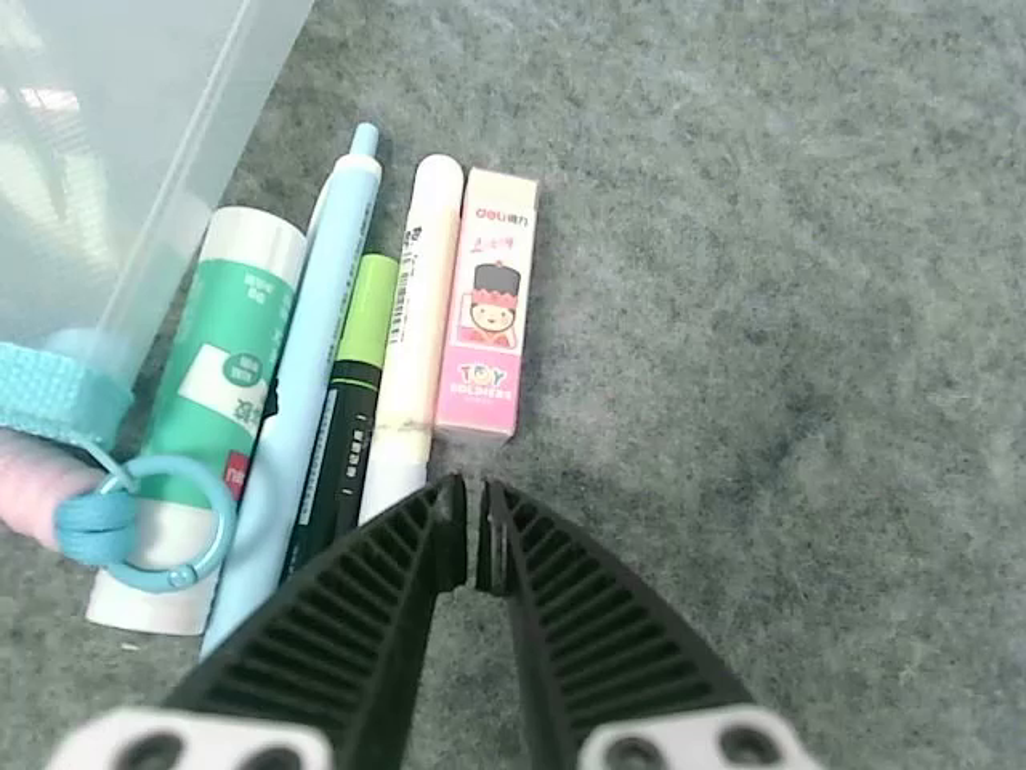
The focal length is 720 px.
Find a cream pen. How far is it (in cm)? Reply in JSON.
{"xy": [414, 321], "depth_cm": 15.0}
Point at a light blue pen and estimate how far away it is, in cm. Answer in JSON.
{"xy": [323, 321], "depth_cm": 14.9}
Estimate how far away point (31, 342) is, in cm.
14.8
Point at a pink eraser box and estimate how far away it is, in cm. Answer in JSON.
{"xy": [489, 329], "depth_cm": 15.0}
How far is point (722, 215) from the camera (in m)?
0.185
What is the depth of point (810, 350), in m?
0.178
